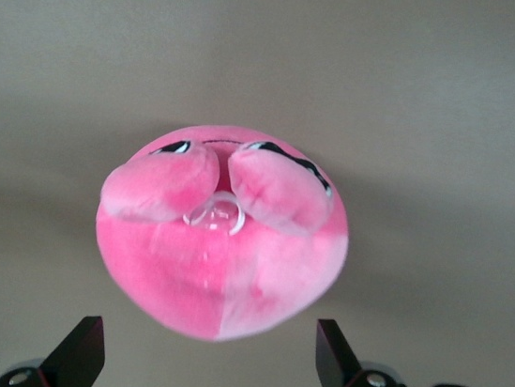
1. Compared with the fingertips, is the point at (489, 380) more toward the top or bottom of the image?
bottom
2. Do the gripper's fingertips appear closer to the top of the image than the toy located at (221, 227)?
no
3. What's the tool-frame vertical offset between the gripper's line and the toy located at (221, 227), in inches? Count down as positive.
-1.5
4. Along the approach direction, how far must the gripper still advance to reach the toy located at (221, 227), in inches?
1.4
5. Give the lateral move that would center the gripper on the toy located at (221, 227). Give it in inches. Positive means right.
0.1
